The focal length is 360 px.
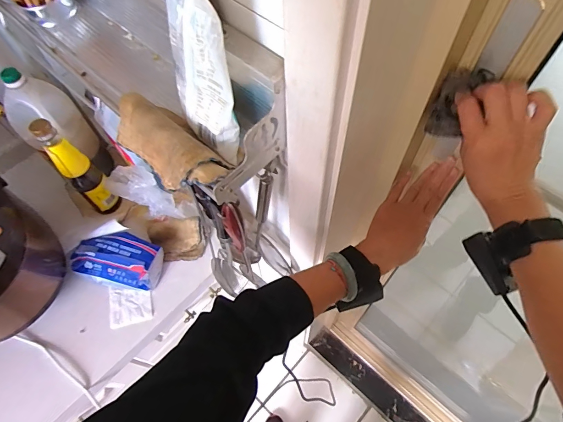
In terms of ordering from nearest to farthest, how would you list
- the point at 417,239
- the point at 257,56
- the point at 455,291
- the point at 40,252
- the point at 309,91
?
the point at 309,91
the point at 257,56
the point at 417,239
the point at 40,252
the point at 455,291

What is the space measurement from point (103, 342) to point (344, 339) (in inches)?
35.83

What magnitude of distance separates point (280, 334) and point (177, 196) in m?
0.49

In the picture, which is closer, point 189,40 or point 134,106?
point 189,40

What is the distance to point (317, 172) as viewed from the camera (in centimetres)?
39.3

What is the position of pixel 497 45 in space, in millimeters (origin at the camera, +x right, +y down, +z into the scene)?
(208, -159, 341)

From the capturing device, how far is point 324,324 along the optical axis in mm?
1382

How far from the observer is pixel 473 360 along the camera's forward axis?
1.30m

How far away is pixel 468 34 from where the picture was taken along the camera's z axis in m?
0.35

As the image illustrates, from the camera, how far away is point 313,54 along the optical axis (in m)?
0.28

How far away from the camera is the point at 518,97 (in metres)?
0.33

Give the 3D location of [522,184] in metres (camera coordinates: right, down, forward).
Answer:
(0.240, -0.026, 0.347)

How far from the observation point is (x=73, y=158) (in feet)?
2.29

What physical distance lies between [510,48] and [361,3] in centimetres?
19.1

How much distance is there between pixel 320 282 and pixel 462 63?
11.14 inches

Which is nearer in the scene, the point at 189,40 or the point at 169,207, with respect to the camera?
the point at 189,40

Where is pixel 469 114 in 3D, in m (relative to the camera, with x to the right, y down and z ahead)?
(0.186, -0.095, 0.350)

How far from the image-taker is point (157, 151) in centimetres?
37.2

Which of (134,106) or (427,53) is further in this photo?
(134,106)

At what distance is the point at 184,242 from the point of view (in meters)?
0.78

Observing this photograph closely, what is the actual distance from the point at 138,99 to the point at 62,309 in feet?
1.79

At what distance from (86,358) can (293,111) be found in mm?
655

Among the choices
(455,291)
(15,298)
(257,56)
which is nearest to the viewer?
(257,56)
